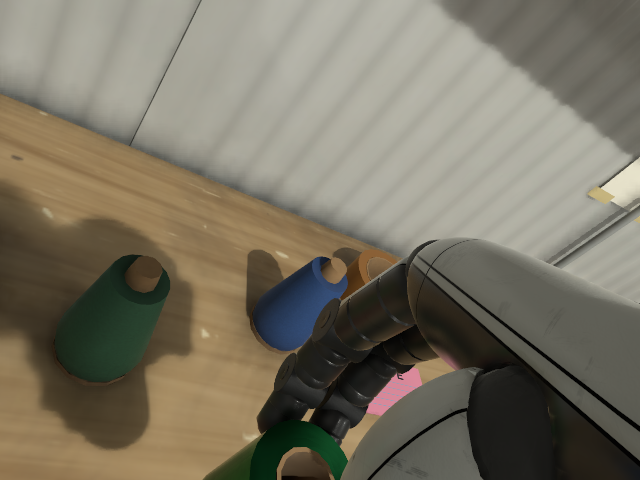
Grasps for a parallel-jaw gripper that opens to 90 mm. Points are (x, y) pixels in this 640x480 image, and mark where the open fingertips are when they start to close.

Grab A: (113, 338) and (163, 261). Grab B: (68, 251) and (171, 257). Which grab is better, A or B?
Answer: A

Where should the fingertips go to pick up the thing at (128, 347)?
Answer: [[82, 275], [171, 322]]

